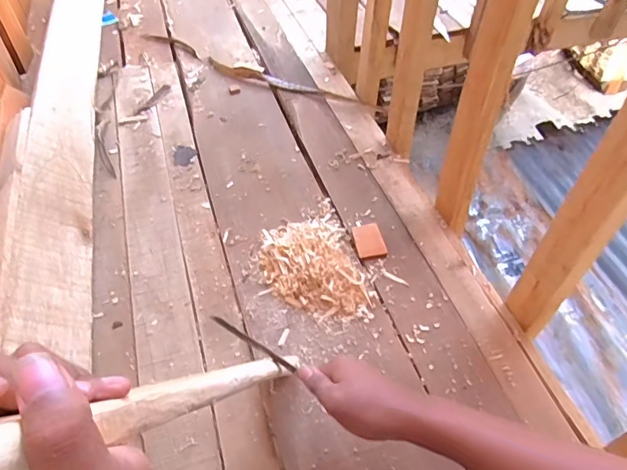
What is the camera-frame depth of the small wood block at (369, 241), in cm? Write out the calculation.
Edges: (365, 224), (373, 258)
Real span parallel to the image plane ≈ 5.6 cm
Span in the image = √((373 - 365)² + (258 - 224)²) = 35 px
Focal length ≈ 470 px
Distance = focal length × real span / span in the image = 470 × 5.6 / 35 = 75.2 cm
